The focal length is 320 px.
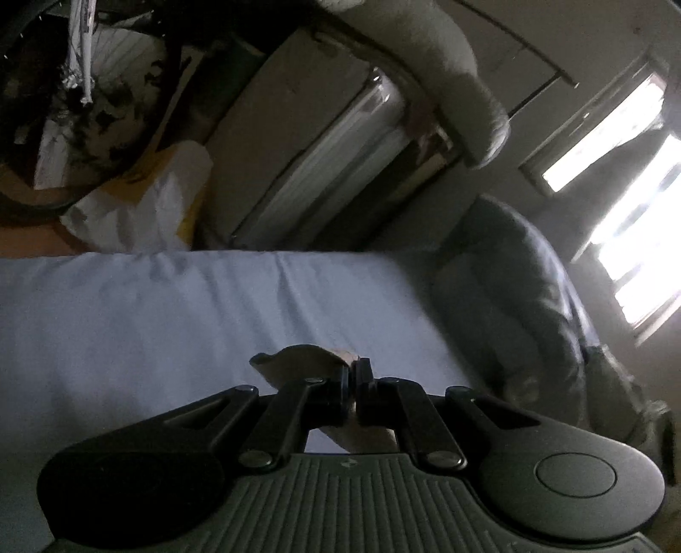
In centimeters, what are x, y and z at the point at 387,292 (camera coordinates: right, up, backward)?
(5.9, -0.6, -50.7)

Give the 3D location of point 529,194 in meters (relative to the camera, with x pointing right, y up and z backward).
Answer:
(0.663, 0.348, -1.011)

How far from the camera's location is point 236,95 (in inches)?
27.72

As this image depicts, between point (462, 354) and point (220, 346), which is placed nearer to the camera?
point (220, 346)

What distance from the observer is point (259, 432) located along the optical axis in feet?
0.230

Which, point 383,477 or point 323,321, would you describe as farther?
point 323,321

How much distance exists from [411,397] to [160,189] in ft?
2.721

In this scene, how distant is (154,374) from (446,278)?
629 millimetres

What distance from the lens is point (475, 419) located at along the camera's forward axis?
0.236 feet

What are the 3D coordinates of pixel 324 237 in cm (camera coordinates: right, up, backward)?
(-8.7, 17.4, -107.9)

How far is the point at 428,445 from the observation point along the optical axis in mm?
63

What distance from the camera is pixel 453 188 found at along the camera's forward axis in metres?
1.083

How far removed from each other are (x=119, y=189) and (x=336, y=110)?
605 mm

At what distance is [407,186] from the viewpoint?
1.020 meters

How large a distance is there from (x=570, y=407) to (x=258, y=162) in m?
0.899

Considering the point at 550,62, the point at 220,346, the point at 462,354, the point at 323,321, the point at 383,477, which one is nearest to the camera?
the point at 383,477

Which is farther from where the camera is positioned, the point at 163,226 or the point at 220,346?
the point at 163,226

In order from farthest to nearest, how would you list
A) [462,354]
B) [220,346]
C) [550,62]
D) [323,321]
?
[550,62], [462,354], [323,321], [220,346]

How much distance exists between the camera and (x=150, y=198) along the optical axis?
0.673 meters

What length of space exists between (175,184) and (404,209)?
0.785 meters

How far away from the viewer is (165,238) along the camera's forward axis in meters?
0.728

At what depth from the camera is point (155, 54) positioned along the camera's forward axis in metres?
0.578

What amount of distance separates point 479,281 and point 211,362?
23.41 inches
